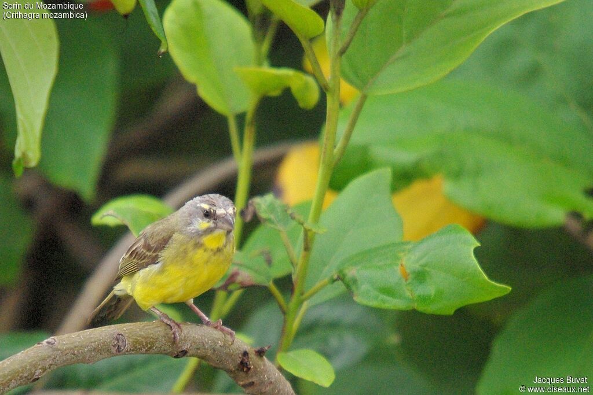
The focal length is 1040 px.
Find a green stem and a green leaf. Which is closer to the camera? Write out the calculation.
Green stem: at (319, 187), depth ≈ 53.8 cm
Green leaf: at (81, 106), depth ≈ 82.3 cm
Comparison: 53.8 < 82.3
Answer: green stem
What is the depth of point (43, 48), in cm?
54.5
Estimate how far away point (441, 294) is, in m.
0.503
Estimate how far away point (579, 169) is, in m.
0.658
